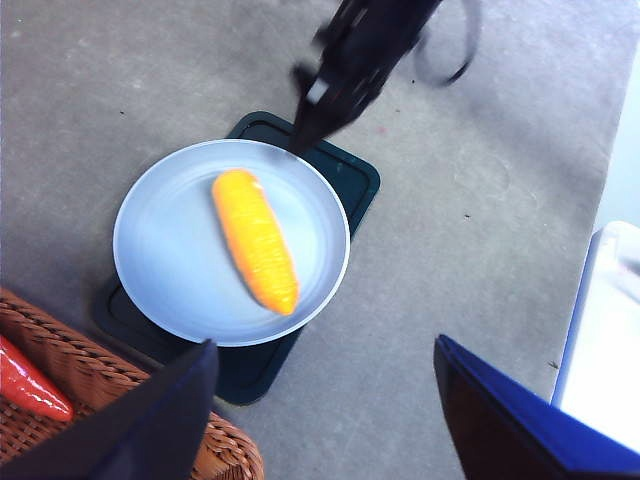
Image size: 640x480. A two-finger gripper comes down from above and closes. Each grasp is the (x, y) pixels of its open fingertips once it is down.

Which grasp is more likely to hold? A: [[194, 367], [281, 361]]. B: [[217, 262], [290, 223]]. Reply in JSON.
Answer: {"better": "B", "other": "slips"}

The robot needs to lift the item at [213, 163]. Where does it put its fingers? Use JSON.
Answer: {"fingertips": [[213, 241], [292, 234]]}

